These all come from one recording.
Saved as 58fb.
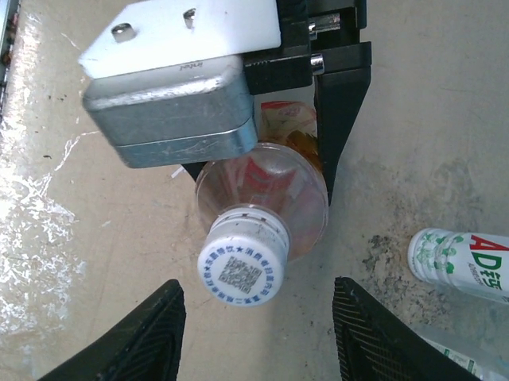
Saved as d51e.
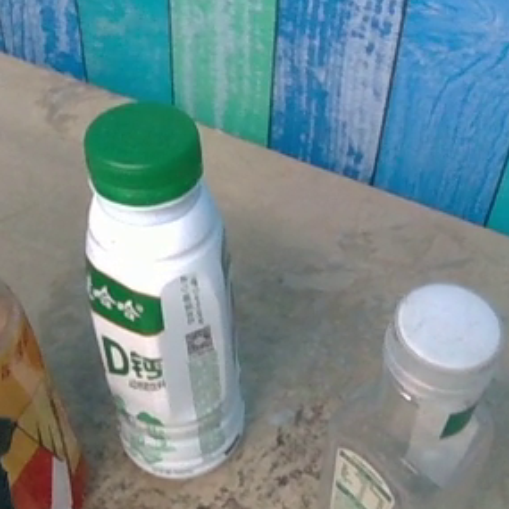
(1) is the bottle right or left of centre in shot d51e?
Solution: left
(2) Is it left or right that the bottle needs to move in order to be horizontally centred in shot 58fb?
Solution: left
